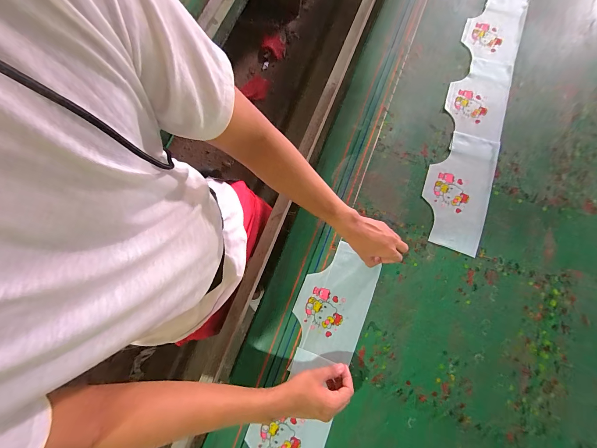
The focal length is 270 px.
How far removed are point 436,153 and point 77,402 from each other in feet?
2.708

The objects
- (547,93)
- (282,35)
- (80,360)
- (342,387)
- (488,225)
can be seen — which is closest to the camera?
(80,360)

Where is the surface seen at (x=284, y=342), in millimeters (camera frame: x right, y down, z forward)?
(-31, 261, 590)

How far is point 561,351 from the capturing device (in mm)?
592

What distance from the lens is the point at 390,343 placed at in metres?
0.589

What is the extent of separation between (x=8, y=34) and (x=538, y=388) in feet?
2.979

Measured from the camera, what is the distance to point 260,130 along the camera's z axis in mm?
404

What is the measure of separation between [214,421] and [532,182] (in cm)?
85.2

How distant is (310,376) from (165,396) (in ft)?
0.770

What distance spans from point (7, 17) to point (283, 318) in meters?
0.580

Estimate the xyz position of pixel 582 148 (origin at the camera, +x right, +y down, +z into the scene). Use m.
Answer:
(0.742, -0.197, 0.699)

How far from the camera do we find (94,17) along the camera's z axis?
172 mm

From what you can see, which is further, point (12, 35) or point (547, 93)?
point (547, 93)

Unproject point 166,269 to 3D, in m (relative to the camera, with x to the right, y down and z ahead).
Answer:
(-0.173, 0.060, 0.351)

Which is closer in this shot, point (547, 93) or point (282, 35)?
point (547, 93)

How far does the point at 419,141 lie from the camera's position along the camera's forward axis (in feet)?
2.272

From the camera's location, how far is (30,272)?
198 millimetres

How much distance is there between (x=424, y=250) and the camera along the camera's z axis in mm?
633

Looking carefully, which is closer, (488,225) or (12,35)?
(12,35)

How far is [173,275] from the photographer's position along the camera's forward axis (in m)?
0.363

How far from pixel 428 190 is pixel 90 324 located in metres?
0.686

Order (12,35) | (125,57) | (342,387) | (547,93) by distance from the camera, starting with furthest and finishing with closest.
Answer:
(547,93) → (342,387) → (125,57) → (12,35)

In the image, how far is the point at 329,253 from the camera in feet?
2.077
